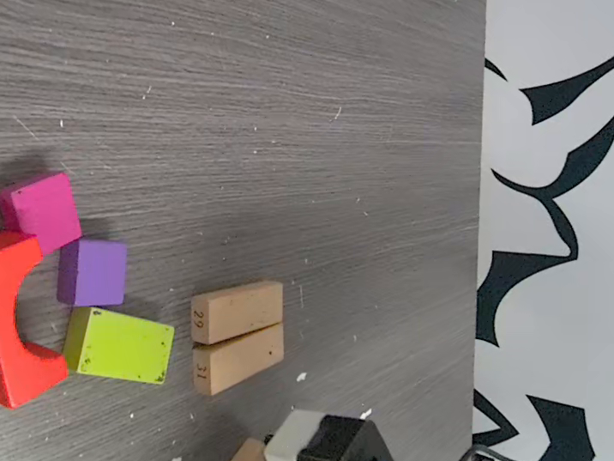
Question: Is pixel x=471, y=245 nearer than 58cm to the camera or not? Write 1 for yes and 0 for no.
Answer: 0

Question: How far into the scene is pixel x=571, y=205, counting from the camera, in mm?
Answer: About 783mm.

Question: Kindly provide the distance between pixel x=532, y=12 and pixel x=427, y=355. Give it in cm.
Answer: About 40.9cm.

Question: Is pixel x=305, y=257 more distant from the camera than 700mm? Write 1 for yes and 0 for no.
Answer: 0

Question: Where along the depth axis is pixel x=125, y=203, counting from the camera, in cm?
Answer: About 29.0cm.

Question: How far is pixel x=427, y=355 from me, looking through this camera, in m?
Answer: About 0.653m.

